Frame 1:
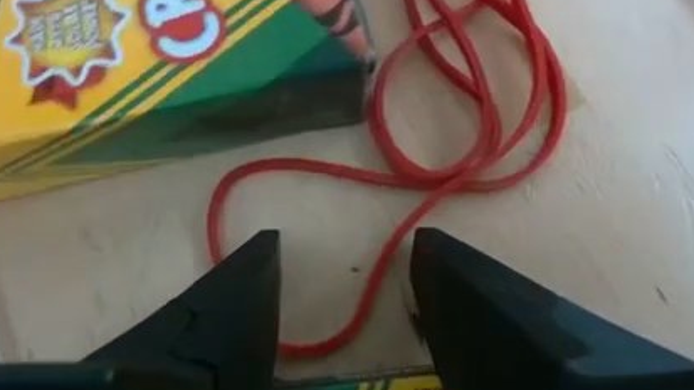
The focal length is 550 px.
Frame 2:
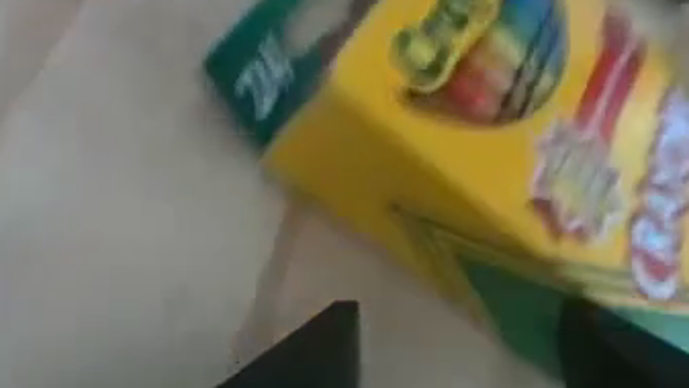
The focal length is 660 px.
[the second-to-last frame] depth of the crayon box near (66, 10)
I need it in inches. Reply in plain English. The distance between the camera and the crayon box near (66, 10) comes out to 3.6 inches.
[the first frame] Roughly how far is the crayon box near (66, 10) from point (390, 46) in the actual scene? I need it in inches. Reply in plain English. As the crow flies, the crayon box near (66, 10) to point (390, 46) is 2.7 inches.
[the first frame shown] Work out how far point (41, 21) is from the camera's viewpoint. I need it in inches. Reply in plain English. Along the camera's viewing axis, point (41, 21) is 3.6 inches out.
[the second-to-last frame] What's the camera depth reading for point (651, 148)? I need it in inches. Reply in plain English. As far as I can tell, point (651, 148) is 4.9 inches from the camera.
